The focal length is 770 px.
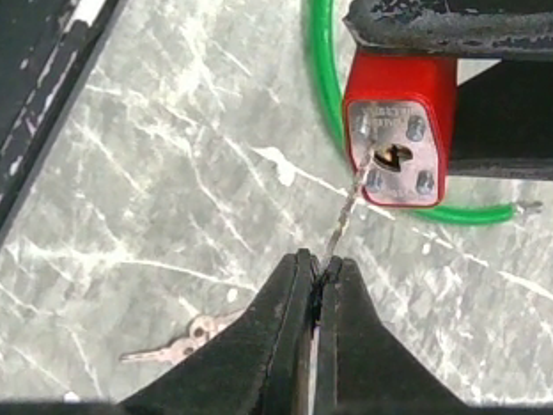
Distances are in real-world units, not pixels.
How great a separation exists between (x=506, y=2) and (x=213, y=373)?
85mm

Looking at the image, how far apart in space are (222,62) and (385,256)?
0.578 ft

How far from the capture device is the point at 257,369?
90mm

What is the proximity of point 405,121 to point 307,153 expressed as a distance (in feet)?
1.060

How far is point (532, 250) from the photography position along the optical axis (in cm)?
57.3

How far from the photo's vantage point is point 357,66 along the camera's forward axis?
0.474 ft

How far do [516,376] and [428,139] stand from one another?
51.4 cm

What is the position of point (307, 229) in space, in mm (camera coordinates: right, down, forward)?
(20, 13, 481)

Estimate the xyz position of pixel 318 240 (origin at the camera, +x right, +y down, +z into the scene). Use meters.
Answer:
(0.027, 0.020, 0.486)

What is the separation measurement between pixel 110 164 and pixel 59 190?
2.9 cm

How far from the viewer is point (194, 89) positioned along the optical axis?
1.382 ft

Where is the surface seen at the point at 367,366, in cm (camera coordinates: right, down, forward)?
(1.1, 1.8, 8.9)

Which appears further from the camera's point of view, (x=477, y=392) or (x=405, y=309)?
(x=477, y=392)

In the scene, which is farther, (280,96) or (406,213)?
(406,213)

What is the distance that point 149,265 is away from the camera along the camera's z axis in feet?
1.450

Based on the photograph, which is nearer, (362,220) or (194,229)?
(194,229)

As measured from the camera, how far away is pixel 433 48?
0.138 meters

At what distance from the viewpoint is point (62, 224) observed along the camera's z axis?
414 millimetres

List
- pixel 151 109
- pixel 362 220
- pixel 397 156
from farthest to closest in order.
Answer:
pixel 362 220, pixel 151 109, pixel 397 156

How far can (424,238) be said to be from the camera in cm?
52.3

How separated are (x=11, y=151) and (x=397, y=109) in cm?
29.4

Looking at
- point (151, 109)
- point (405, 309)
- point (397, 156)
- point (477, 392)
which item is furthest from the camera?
point (477, 392)

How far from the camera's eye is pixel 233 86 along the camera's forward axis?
1.414 ft
